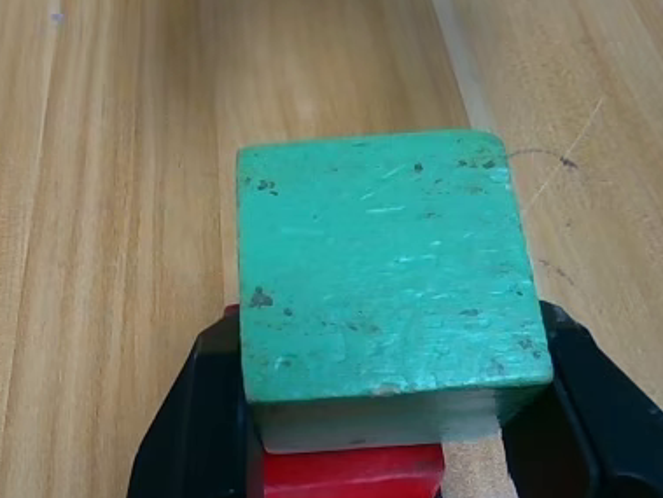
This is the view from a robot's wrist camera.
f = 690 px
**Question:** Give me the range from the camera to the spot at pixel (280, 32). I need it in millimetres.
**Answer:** 249 millimetres.

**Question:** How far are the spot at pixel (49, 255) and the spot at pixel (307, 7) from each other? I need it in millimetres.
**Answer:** 130 millimetres.

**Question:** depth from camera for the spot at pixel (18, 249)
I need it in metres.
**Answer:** 0.197 metres.

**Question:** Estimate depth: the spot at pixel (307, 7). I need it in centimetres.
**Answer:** 25.6 centimetres.

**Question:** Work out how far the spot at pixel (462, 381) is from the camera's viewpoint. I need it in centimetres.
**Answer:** 8.6 centimetres.

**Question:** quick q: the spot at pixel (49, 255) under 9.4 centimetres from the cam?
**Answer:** No.

